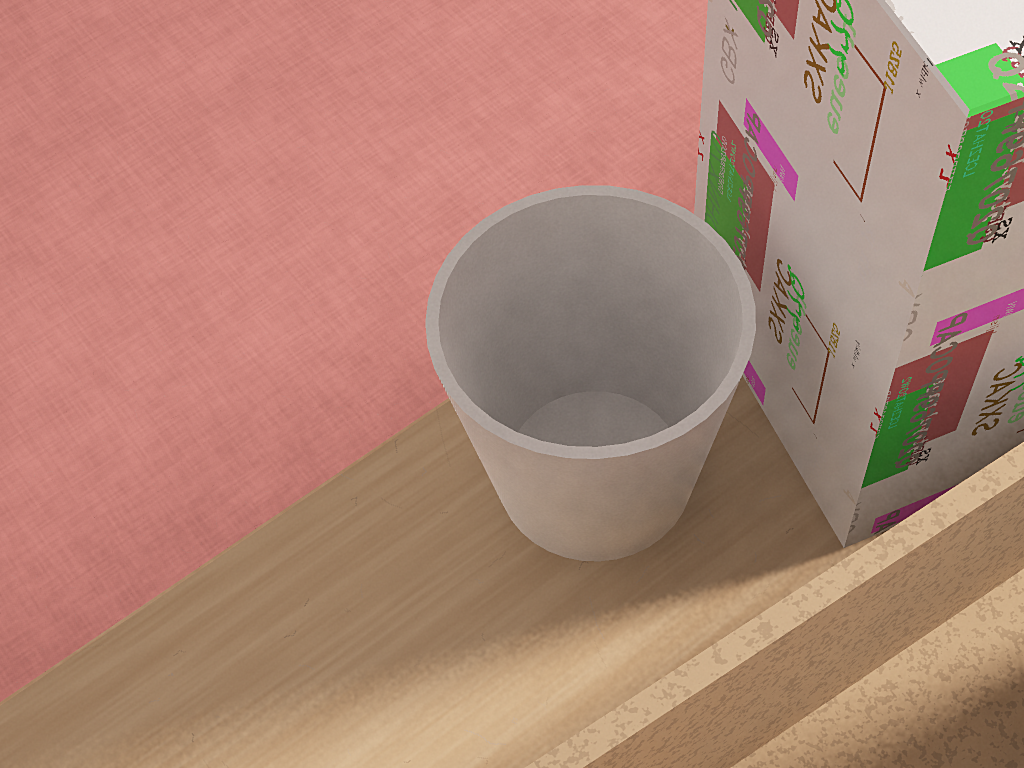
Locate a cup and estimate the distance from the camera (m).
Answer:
(591, 360), 0.412 m

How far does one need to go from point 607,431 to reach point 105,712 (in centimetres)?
14.9

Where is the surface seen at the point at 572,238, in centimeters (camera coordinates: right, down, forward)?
(1.5, -3.6, 37.7)

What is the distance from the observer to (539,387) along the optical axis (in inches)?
16.27

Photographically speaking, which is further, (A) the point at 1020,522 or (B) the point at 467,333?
(B) the point at 467,333

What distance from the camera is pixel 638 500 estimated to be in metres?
0.359

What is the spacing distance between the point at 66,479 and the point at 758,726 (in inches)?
48.33

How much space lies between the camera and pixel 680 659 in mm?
383

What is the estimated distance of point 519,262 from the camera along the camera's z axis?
0.377 metres

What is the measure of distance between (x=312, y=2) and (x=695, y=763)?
157.3 cm

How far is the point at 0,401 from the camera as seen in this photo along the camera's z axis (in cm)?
152.9

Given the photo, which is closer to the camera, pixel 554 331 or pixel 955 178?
pixel 955 178

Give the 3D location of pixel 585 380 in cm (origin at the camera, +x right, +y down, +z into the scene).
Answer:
(2.0, -0.1, 41.8)

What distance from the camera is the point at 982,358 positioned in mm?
334

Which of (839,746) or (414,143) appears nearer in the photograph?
(839,746)

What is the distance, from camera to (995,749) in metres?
0.363

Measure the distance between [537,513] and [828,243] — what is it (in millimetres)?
97

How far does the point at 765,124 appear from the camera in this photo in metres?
0.341
